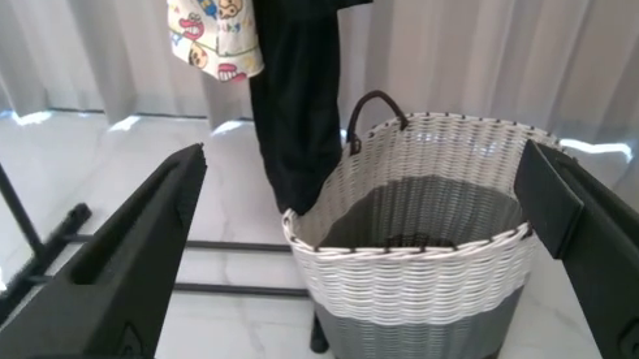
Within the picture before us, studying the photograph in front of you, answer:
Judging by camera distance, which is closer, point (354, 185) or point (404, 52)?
point (354, 185)

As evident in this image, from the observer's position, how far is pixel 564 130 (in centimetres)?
155.8

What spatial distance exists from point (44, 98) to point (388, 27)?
1.410 m

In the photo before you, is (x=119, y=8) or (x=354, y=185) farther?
(x=119, y=8)

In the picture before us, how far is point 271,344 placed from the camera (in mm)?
915

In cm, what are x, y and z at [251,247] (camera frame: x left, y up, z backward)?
(17.7, -17.9, -112.6)

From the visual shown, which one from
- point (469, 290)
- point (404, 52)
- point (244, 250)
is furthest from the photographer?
point (404, 52)

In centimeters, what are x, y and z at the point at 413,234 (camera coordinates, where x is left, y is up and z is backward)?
(-21.2, -12.4, -95.2)

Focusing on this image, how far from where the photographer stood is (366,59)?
141.6 cm

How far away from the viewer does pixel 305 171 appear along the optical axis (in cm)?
62.9

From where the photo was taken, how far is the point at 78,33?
1.458 metres

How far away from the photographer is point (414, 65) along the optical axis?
1.458m

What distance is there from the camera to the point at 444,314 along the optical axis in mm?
562

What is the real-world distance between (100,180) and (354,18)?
970 millimetres

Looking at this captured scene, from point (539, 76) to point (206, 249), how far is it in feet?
4.050

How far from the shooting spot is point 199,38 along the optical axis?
0.722 meters

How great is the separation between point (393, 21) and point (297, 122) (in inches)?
35.73

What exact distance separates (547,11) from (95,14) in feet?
5.004

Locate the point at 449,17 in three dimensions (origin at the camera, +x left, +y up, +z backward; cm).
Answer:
(-42.2, 52.5, -133.7)

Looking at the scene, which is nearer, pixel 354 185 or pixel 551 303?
pixel 354 185

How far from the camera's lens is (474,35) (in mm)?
1371

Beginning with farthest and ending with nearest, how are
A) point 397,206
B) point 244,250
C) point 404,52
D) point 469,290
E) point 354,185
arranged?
point 404,52, point 244,250, point 397,206, point 354,185, point 469,290

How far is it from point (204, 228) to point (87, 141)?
688mm
